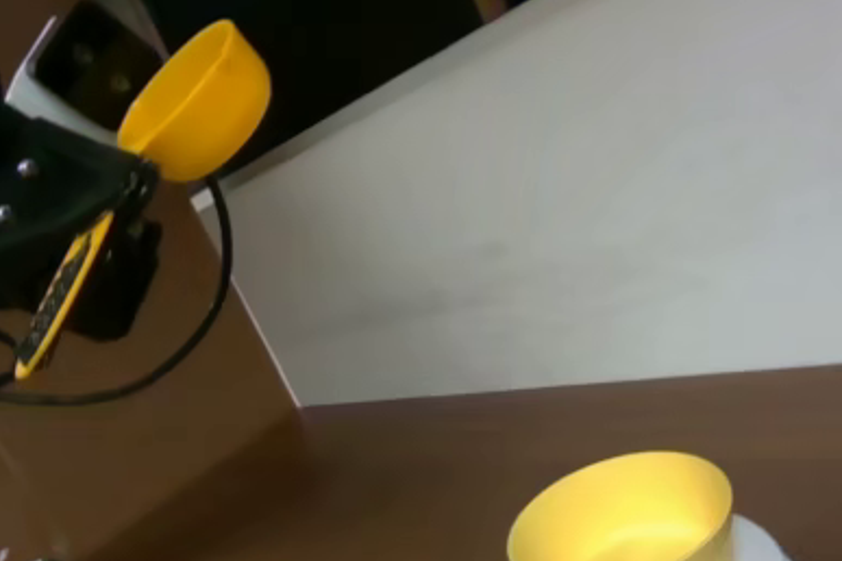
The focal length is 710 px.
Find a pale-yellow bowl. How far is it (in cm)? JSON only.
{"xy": [621, 533], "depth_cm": 41.2}
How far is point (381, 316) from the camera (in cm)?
94.5
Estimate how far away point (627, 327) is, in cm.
71.8
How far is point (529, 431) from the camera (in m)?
0.724
